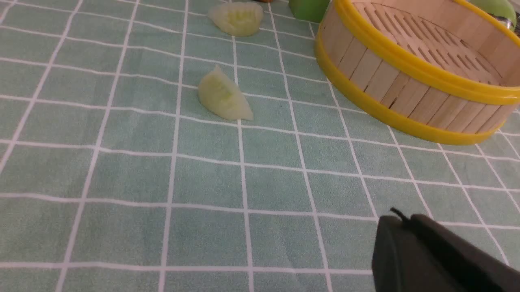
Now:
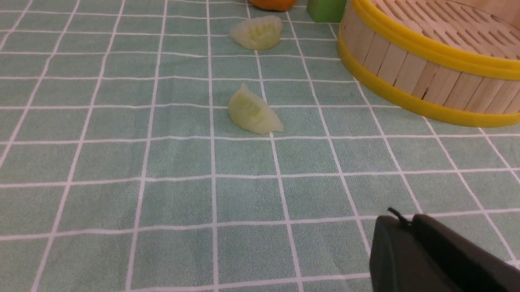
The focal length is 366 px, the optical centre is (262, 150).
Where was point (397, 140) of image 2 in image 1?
[361, 144]
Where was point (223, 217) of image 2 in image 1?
[179, 198]
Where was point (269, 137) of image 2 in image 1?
[237, 124]
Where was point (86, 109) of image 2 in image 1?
[43, 67]
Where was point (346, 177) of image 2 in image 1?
[308, 174]
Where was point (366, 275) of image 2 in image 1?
[318, 271]
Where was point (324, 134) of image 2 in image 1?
[292, 128]
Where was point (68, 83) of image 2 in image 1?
[27, 36]
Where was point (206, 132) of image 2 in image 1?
[172, 109]
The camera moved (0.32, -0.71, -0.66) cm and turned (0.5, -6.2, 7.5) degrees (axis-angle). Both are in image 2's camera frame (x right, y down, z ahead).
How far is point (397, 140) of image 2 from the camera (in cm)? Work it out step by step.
Match in image 1: (361, 144)
Lens distortion: small
With the camera's turn undone = (361, 144) rotated by (-0.5, 6.2, -7.5) degrees = (403, 131)
Parallax in y = 131 − 140 = -9 px, too small to triangulate
Depth by eye ≈ 31.3 cm
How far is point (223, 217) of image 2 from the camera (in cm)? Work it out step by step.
Match in image 1: (179, 198)
Lens distortion: small
With the camera's turn undone = (179, 198) rotated by (-0.5, 6.2, -7.5) degrees = (227, 208)
Parallax in y = 208 − 217 = -9 px, too small to triangulate
Depth by eye ≈ 23.8 cm
